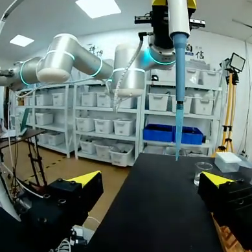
### is the pipette at x=178, y=13 closer than 0.2 m to the camera
Yes or no?
yes

### Given point x=86, y=48 and point x=157, y=96, return the one closer to the camera.
point x=157, y=96

### Quick one: depth of point x=126, y=46? Answer in metres.
0.36

### Which is closer to where the photo was taken from, point x=36, y=122 or point x=83, y=170?
point x=83, y=170

### Give me the range from the camera to point x=207, y=134. Answer in metres.
2.14

### Point x=247, y=142: less than 4 m from camera? Yes or no?
yes

